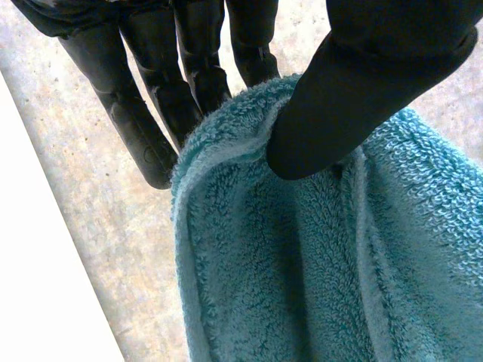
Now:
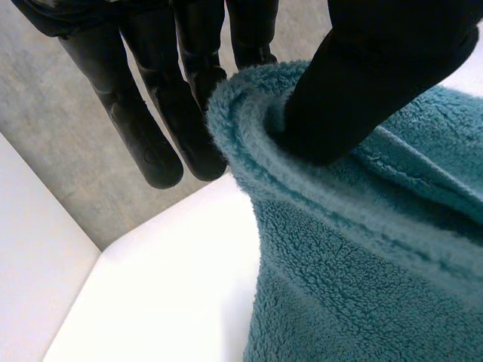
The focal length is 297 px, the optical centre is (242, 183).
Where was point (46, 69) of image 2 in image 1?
[134, 216]
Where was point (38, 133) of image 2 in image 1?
[113, 269]
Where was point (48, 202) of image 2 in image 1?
[106, 340]
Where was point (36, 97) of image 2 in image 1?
[120, 238]
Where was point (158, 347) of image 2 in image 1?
out of view
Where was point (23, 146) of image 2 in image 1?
[97, 280]
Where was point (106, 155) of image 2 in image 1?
[167, 296]
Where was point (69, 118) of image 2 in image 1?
[142, 258]
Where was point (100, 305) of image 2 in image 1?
out of view
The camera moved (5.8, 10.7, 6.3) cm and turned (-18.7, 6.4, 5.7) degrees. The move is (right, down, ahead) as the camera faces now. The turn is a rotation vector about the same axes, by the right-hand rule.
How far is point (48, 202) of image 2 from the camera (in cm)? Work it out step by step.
Same point in image 1: (106, 340)
Lens distortion: small
With the camera's turn undone = (106, 340) rotated by (18.7, -6.4, -5.7) degrees = (93, 249)
Parallax in y = 249 − 202 = 47 px
Pixels from centre = 249 − 183 = 66 px
Depth = (focal length × move down − pixels from centre × move ahead) ÷ parallax = (297 × 10.7 − 66 × 6.3) ÷ 47 = (3177.9 − 415.8) ÷ 47 = 2762.1 ÷ 47 = 58.8 cm
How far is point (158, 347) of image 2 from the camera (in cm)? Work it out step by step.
Same point in image 1: out of view, so can't triangulate
Depth by eye ≈ 28.3 cm
